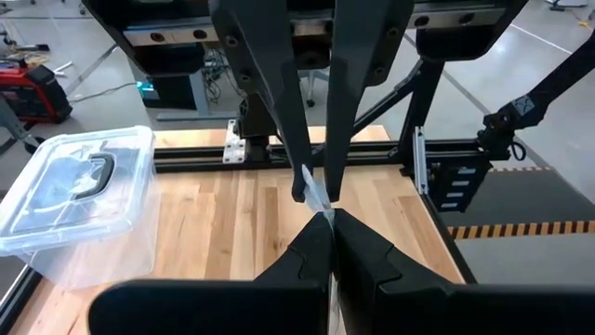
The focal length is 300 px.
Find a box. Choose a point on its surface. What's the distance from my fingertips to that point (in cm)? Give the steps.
Where the fingertips would meet: pixel (327, 222), depth ≈ 11.0 cm
Box: pixel (79, 206), depth ≈ 43.7 cm
Ahead = object depth - fingertip depth = 43.7 - 11.0 = 32.7 cm
Right of the fingertips ≈ -33.2 cm
Down from the fingertips ≈ 3.4 cm
Total distance = √(ahead² + right² + down²) = √(32.7² + (-33.2)² + 3.4²) = 46.7 cm
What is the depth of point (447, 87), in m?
2.871
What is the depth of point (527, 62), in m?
3.344
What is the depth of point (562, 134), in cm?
231.4
